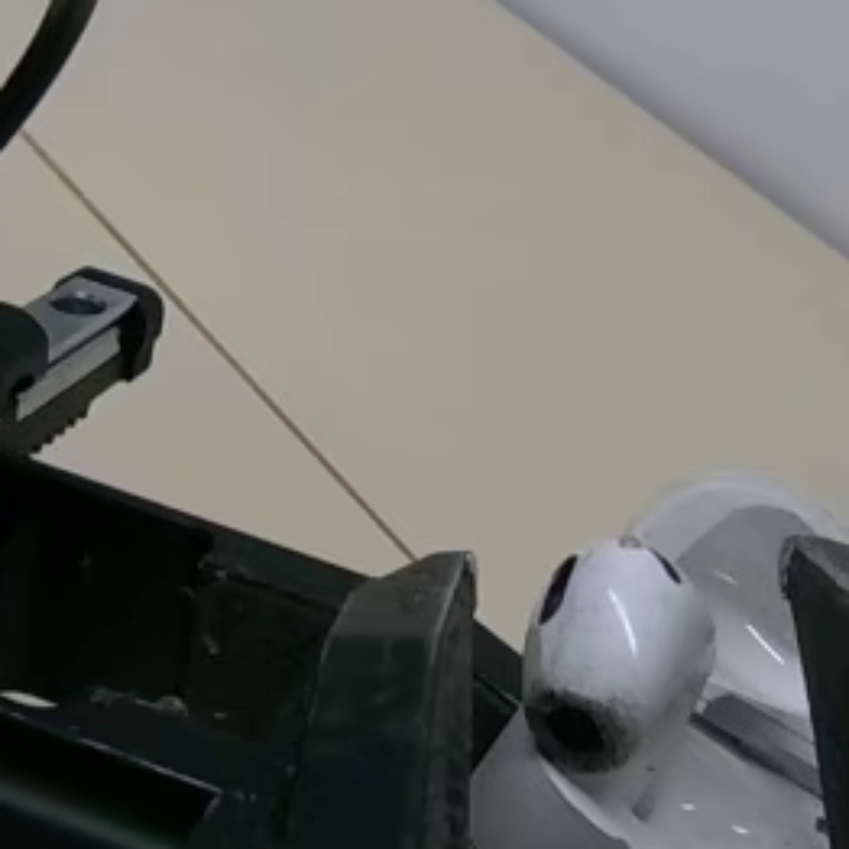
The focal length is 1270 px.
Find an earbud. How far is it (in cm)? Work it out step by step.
Location: (623, 633)
Endpoints: (560, 767), (664, 558)
Size in the image = sqrt((664 - 560)^2 + (767 - 558)^2) = 233 px
True size ≈ 1.9 cm
Distance = focal length * true size / size in the image = 1270 * 1.9 / 233 = 10.4 cm
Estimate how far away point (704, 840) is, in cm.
9.7
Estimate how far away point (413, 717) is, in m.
0.072
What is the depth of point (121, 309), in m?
0.147
